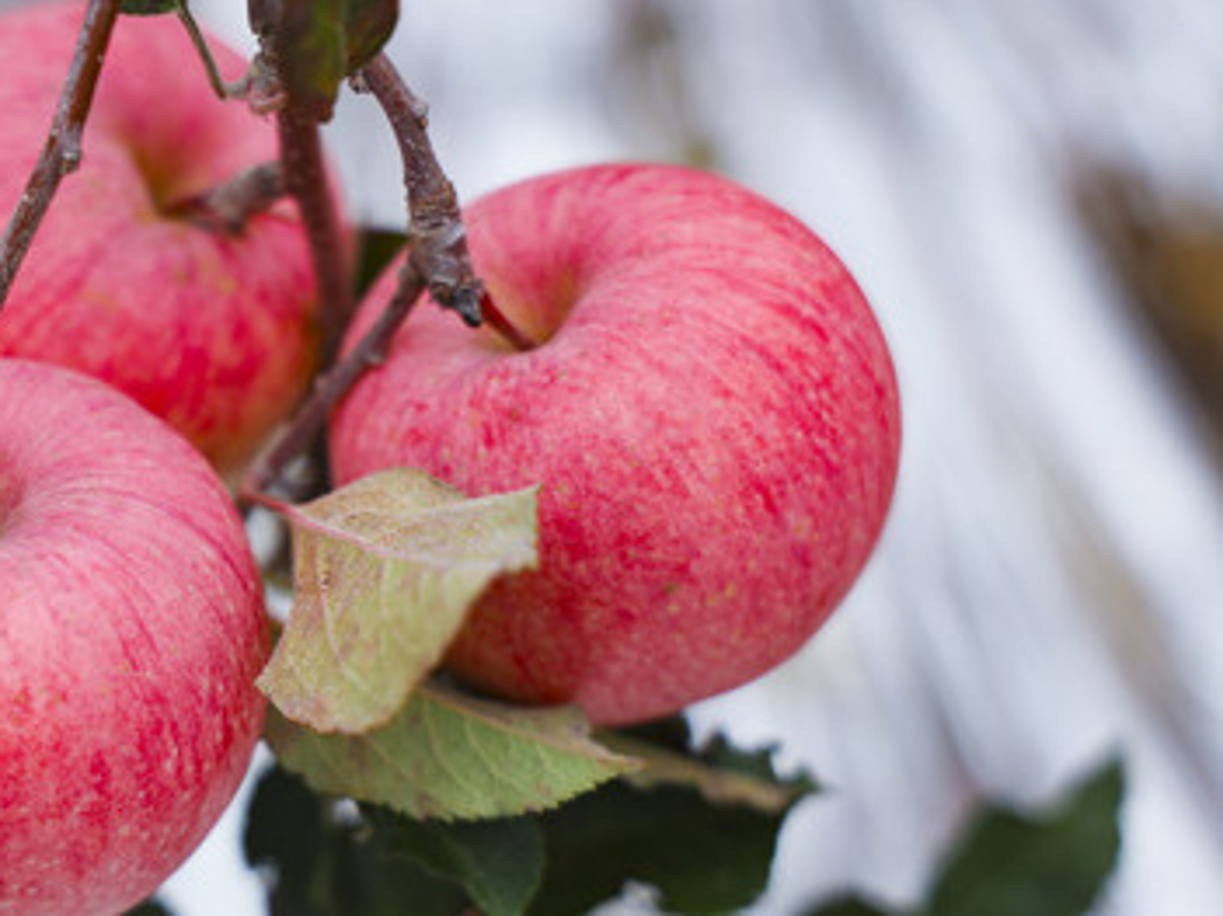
If I drew a straight line from the brown twig at <235, 200> to the thin stem at <318, 224>, how long would it be in cm?
1.7 centimetres.
How far off is the thin stem at <318, 224> from whoever took this picture in cm?
41.5 centimetres.
